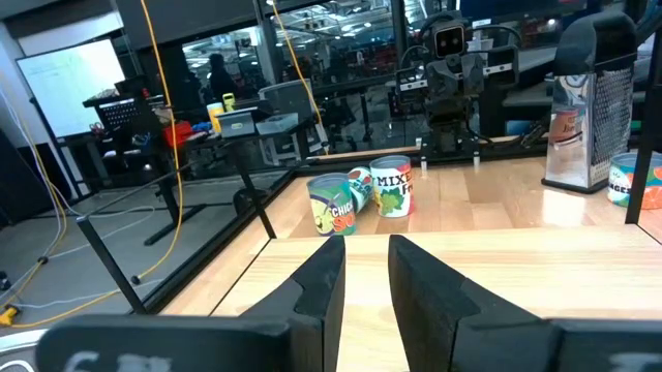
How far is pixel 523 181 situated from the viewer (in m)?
0.581

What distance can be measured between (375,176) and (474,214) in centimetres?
15.7

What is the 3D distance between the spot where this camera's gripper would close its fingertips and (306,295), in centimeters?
4.6

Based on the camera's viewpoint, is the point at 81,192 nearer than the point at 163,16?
No

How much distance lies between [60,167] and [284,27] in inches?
119.77

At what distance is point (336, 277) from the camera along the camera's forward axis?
2.98 inches

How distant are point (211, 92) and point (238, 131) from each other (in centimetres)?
174.7

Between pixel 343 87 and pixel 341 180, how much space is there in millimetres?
3129

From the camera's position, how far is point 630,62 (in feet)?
1.567

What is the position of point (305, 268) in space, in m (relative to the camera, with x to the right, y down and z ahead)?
(-0.007, 0.019, 0.079)

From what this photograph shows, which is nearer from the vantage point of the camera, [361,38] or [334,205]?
[334,205]

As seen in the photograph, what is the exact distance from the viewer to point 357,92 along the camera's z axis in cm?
345.4

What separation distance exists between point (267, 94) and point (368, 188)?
2174 mm

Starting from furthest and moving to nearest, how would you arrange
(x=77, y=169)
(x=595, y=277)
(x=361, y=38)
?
(x=77, y=169) → (x=361, y=38) → (x=595, y=277)

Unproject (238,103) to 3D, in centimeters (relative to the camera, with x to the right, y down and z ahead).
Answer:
(-67.2, -60.4, 234.5)

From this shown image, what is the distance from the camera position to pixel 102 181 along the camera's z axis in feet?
13.199

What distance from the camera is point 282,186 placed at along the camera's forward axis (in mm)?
767

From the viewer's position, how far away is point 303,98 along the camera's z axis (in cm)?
255.2

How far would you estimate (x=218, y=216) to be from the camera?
10.106 feet

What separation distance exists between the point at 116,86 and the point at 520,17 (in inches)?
88.88

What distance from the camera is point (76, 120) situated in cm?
356.6

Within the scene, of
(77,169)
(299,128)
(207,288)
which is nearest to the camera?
(207,288)

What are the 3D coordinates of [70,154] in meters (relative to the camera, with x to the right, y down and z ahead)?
(-3.101, -0.418, 3.903)

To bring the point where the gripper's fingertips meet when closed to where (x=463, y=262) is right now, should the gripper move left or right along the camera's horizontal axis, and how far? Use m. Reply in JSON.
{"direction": "right", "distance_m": 0.115}

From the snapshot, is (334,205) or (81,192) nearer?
(334,205)

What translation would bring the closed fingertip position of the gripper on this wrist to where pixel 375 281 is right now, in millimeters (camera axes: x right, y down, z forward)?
(30, 68, 210)

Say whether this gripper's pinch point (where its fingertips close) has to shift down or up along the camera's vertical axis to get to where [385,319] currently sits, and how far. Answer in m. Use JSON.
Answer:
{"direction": "down", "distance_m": 0.086}
